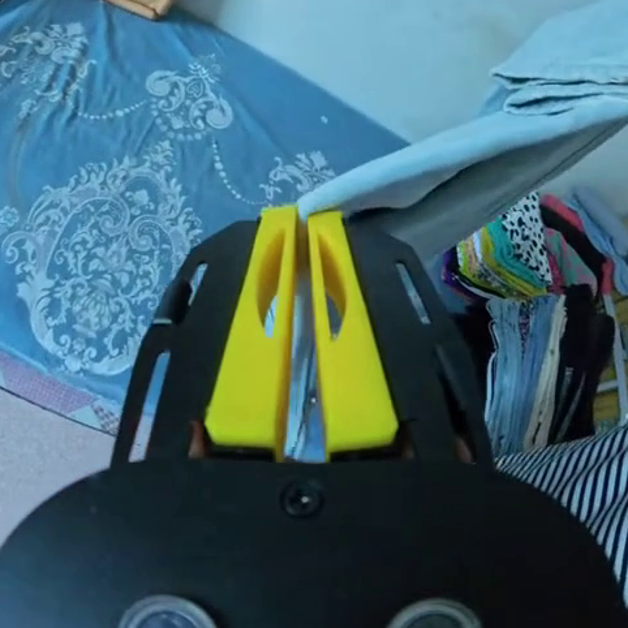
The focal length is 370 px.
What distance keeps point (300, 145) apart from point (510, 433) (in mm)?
972

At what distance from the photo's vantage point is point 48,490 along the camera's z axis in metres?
0.941

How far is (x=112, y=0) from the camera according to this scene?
74.5cm

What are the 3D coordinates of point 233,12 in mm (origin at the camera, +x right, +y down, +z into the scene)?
(-268, -968, 901)

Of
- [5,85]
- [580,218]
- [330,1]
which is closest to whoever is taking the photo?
[5,85]

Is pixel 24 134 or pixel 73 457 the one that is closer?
pixel 24 134

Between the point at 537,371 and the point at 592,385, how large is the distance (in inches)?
7.37

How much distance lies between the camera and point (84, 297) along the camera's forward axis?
66.2cm

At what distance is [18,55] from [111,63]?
0.267 m

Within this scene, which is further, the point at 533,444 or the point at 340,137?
the point at 340,137

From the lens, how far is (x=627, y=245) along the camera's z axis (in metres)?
1.135

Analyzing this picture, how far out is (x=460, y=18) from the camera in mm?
822

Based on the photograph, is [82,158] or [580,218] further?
[580,218]

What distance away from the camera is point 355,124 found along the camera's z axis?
46.21 inches

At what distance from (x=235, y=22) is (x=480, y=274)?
1.167 m

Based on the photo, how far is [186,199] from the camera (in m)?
0.780

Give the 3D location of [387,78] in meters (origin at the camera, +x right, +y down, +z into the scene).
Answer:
(0.266, -0.799, 1.071)

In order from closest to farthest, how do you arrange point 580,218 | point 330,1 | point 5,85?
1. point 5,85
2. point 330,1
3. point 580,218

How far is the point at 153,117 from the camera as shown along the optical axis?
0.780 metres

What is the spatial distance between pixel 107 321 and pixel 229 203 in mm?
395

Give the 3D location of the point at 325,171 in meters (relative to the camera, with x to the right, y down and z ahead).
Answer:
(0.034, -0.423, 1.034)

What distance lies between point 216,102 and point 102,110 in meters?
0.330

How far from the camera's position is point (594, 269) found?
125.1 centimetres
